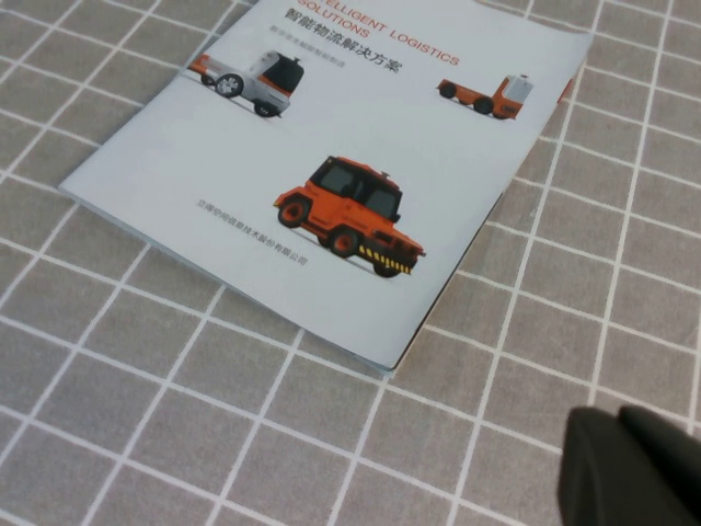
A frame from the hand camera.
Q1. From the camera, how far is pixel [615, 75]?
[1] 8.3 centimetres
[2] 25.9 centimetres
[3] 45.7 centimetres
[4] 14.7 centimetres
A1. [3]

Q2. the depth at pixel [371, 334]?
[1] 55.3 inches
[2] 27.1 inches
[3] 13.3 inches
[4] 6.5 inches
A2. [3]

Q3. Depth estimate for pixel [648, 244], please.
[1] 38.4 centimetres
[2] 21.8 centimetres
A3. [1]

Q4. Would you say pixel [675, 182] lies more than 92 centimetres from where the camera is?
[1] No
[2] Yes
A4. [1]

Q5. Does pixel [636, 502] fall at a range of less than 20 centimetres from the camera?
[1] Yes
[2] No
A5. [1]

